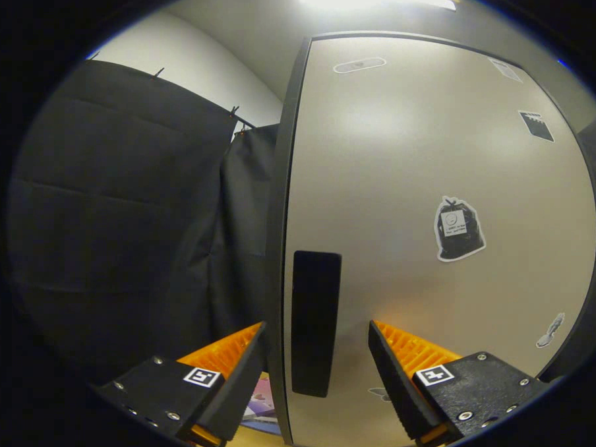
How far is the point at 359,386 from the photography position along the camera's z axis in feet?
0.421

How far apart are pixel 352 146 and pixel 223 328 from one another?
2.393 feet

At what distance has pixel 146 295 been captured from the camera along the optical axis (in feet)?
1.488

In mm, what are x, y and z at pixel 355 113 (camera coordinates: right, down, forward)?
(54, -124, 175)

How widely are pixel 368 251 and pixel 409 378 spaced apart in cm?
10.7

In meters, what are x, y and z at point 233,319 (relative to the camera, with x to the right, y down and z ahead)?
(-0.225, 0.362, 0.619)

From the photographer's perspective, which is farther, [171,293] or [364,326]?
[171,293]

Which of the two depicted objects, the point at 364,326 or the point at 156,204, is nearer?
the point at 364,326

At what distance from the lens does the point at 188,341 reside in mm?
520

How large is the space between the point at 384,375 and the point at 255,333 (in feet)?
0.300

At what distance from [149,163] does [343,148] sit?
0.596m

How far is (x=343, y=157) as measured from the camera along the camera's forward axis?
0.171m

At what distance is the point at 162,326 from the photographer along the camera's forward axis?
0.466m

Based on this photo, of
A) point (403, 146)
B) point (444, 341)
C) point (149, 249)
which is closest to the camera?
point (444, 341)

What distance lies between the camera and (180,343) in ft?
1.616

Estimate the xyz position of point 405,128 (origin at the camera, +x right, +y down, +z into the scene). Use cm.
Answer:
(9.5, -10.0, 15.6)

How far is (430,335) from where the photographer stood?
119mm

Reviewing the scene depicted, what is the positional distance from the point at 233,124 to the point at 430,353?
39.17 inches

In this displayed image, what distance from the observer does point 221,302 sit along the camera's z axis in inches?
25.24

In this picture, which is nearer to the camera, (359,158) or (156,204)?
(359,158)

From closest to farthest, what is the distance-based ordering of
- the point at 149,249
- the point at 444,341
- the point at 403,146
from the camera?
the point at 444,341, the point at 403,146, the point at 149,249

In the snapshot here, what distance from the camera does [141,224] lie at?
0.477 metres

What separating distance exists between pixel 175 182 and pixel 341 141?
60.6cm
